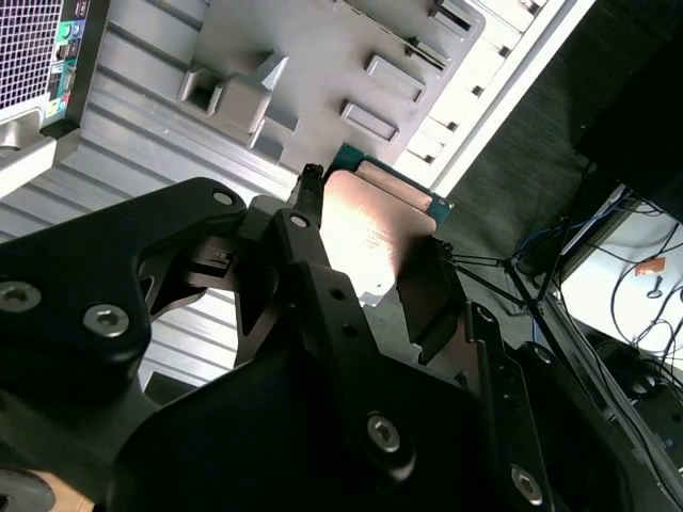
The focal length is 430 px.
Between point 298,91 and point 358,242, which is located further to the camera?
point 298,91

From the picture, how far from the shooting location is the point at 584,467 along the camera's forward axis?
8.9cm

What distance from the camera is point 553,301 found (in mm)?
1183

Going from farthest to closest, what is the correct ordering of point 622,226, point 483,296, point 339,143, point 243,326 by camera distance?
1. point 483,296
2. point 622,226
3. point 339,143
4. point 243,326

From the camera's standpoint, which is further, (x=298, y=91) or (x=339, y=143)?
(x=339, y=143)

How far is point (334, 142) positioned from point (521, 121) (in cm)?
101.2

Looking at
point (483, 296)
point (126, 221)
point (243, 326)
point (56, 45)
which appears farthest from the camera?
point (483, 296)

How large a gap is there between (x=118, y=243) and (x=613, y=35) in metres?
1.41

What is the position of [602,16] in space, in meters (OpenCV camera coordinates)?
(0.682, -0.617, 1.086)

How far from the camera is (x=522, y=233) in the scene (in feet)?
4.76

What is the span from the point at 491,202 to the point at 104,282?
1435 millimetres

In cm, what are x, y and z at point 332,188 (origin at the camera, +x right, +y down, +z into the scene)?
(-0.2, -2.2, 13.9)

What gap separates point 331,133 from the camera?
421mm

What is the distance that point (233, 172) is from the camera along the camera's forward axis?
45.1cm

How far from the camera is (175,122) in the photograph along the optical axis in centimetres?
42.2

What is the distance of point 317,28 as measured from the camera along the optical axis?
37.0 cm

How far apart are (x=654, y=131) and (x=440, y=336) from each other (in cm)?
121.7

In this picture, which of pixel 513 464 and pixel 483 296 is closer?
pixel 513 464

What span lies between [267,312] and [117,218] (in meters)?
0.04

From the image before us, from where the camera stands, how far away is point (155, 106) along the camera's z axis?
413mm

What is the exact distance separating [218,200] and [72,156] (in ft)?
1.41

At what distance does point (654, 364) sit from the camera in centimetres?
166.5

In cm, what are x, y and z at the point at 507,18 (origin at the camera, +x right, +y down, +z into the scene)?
(14.9, -20.9, 37.1)
